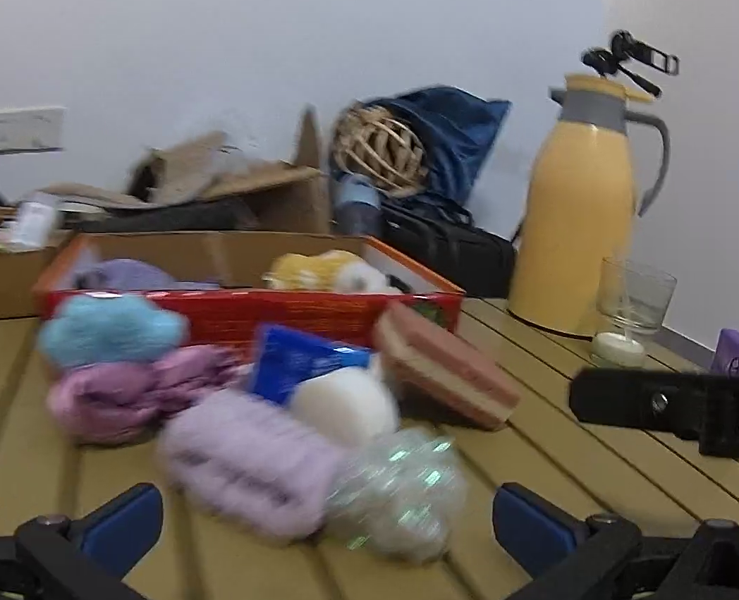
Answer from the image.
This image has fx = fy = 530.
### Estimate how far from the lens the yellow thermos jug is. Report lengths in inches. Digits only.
22.1

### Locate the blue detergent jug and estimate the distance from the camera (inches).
Not visible.

